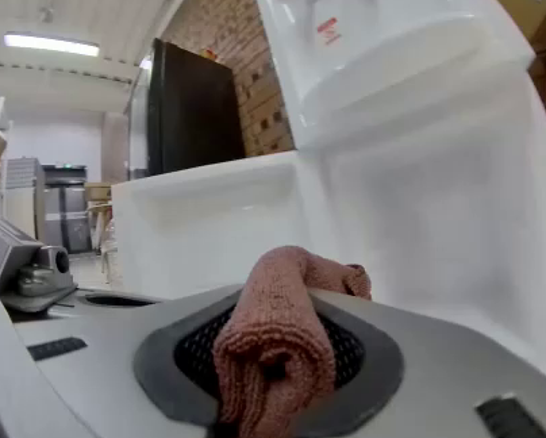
distant one of the point at <337, 195>, the point at <115, 42> ... the point at <115, 42>
the point at <258, 177> camera distance ... 289 mm
viewer distance to the point at <399, 35> ... 121 mm
the point at <326, 130> camera range ... 227 mm
nearest to cam (the point at <168, 207>|the point at <120, 137>) ... the point at <168, 207>
Euclidean distance the point at <168, 207> to the point at <115, 42> ... 3491 mm
